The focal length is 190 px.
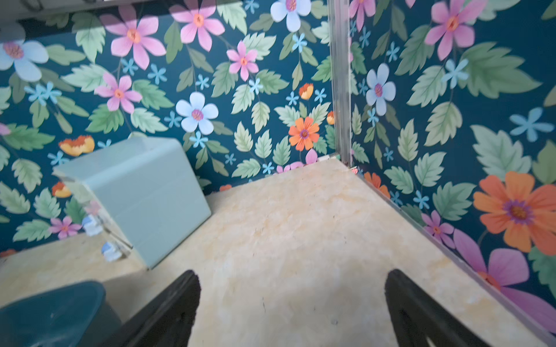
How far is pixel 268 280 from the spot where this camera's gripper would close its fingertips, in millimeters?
209

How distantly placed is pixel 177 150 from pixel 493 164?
17.60 inches

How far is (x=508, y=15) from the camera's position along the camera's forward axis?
0.189m

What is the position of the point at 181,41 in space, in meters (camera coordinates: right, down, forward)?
(-0.205, -0.240, 0.389)

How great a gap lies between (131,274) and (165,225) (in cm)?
9.4

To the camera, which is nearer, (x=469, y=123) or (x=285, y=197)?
(x=469, y=123)

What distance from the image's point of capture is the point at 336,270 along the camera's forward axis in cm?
27.8

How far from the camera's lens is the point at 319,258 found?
0.975ft

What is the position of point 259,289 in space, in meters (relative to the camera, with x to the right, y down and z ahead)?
(-0.034, 0.155, 0.269)

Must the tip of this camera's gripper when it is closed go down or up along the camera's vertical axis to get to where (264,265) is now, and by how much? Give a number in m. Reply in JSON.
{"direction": "down", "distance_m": 0.087}

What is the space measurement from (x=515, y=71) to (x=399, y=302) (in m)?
0.260

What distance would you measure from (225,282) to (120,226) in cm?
17.0

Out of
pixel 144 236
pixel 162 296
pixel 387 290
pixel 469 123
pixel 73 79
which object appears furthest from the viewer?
pixel 73 79

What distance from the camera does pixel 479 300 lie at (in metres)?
0.224

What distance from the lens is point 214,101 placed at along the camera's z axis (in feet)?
1.460

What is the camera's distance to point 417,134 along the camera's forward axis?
32.9 cm

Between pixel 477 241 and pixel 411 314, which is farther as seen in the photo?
pixel 477 241

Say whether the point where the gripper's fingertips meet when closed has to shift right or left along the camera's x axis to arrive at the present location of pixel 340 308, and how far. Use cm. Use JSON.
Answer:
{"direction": "right", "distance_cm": 6.8}

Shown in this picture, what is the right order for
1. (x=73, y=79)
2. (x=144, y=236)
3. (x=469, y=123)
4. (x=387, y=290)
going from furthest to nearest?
1. (x=73, y=79)
2. (x=144, y=236)
3. (x=469, y=123)
4. (x=387, y=290)

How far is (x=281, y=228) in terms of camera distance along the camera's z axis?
0.361 m

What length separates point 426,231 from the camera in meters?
0.328

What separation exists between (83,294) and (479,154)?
52.5 cm

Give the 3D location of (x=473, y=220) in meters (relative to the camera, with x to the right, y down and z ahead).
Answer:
(0.262, 0.065, 0.269)

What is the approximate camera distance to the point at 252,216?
40.2 centimetres

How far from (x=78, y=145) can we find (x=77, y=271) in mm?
241

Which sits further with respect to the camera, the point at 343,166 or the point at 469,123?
the point at 343,166

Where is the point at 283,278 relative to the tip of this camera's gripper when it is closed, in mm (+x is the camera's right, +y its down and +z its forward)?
(-2, 94, 182)
